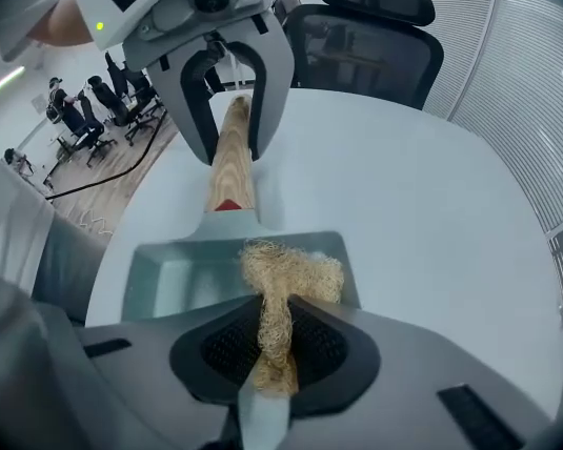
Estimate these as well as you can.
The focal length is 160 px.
Next: the surface at (148, 207) or the pale green rectangular pan at (168, 273), which is closer to the camera? If something is missing from the image, reply n/a.
The pale green rectangular pan at (168, 273)

what's the real distance the surface at (206, 226) to the surface at (255, 260)
Roughly is fine.
~43 millimeters

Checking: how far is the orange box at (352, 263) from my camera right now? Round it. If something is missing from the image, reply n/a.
n/a

